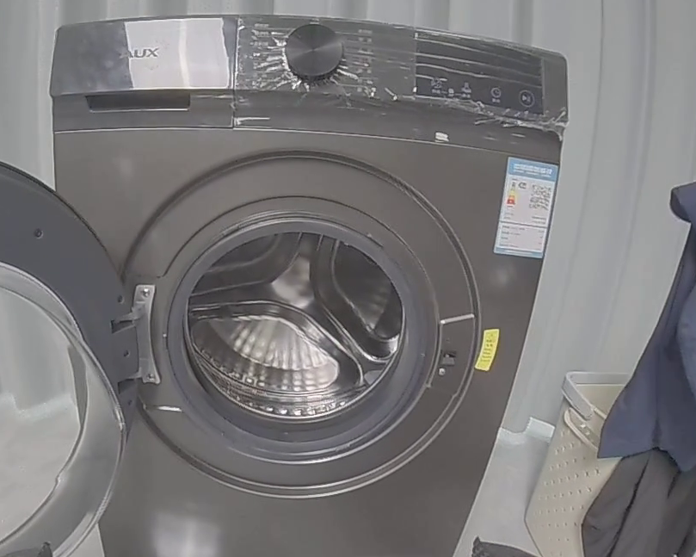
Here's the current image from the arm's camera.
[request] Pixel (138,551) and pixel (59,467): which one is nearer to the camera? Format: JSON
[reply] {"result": "pixel (59,467)"}
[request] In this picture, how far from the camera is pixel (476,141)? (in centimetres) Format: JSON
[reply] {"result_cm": 49.5}
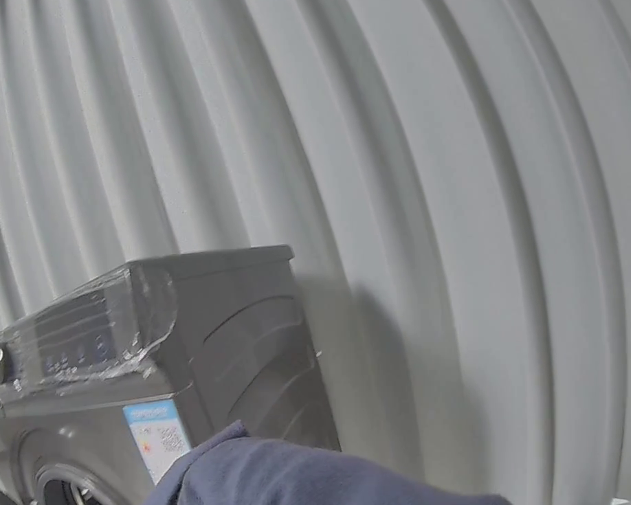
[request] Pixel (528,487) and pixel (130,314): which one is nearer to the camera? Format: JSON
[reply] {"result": "pixel (130,314)"}
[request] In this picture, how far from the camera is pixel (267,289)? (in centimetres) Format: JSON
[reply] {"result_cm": 53.1}
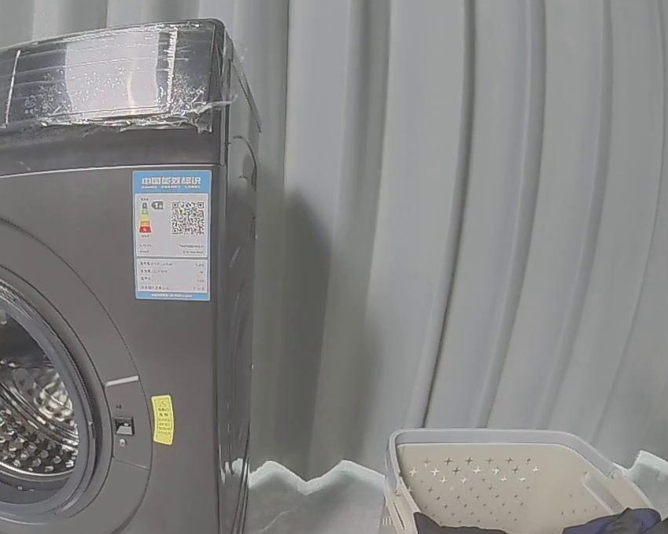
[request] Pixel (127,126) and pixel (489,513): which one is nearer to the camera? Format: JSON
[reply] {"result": "pixel (127,126)"}
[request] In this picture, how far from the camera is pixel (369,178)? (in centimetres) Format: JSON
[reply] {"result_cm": 92.4}
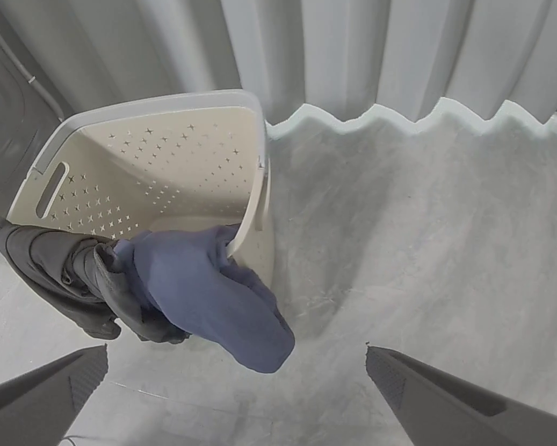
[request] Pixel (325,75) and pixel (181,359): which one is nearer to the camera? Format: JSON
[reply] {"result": "pixel (181,359)"}
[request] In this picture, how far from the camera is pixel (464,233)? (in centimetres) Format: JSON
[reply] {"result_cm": 60.8}
